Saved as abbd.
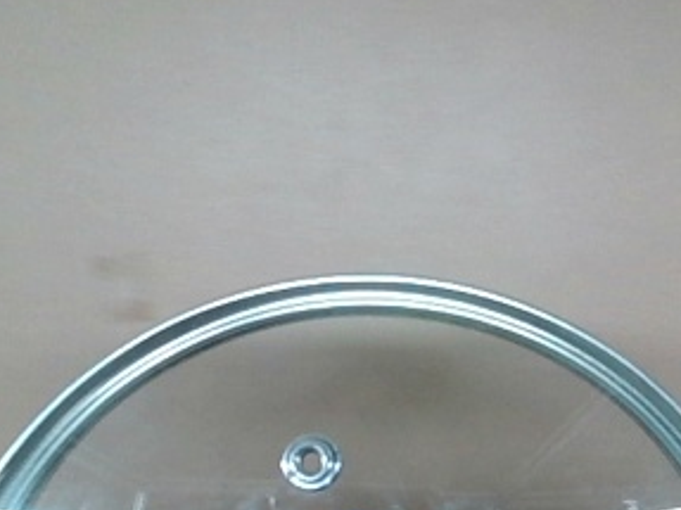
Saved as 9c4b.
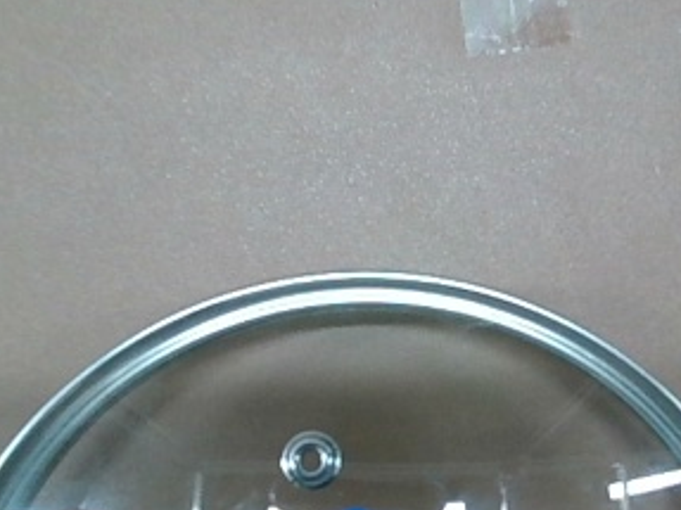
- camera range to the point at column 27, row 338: 21cm.
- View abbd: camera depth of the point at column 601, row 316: 39cm.
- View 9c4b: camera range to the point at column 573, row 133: 20cm.
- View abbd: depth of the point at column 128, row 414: 36cm.
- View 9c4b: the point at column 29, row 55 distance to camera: 21cm.
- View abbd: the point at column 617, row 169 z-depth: 39cm.
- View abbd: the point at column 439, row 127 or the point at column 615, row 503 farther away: The point at column 439, row 127.
